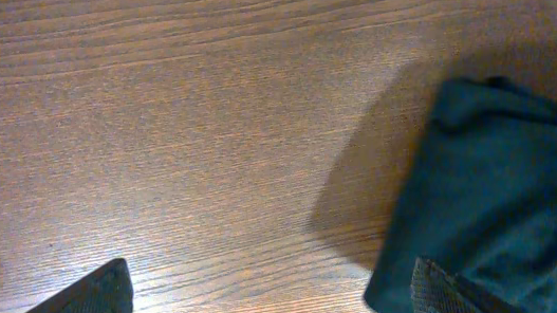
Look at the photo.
(1) which way to nudge the arm for the cloth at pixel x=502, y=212, left or right
Solution: Right.
(2) I need the approach-axis distance from the fingertips to the cloth. Answer in centimeters.
Solution: Approx. 10.7 cm.
